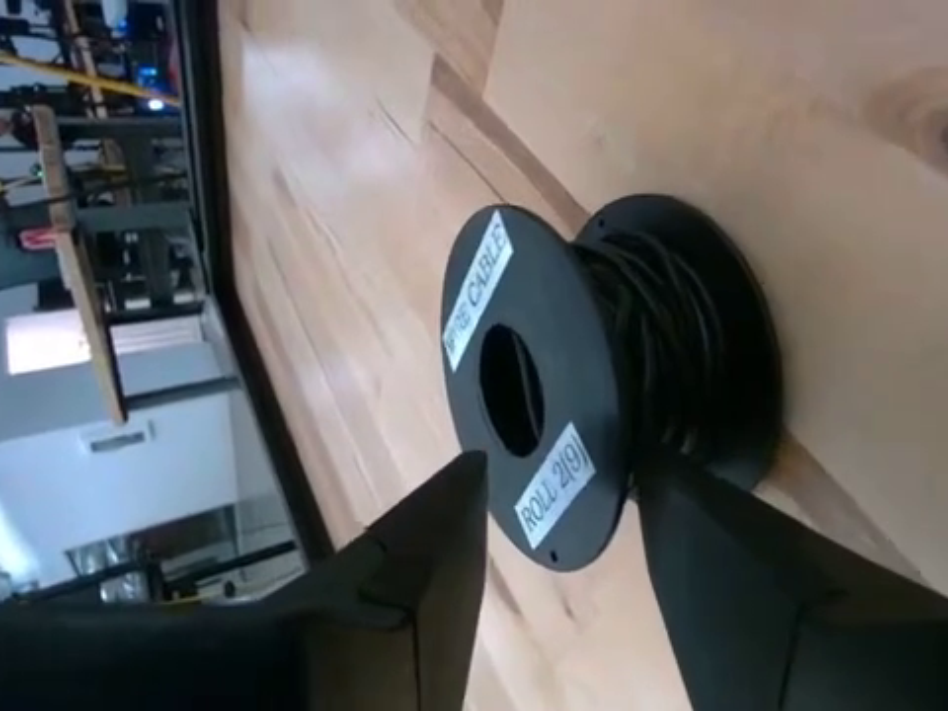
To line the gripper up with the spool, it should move 4 mm to the right and 25 mm up.
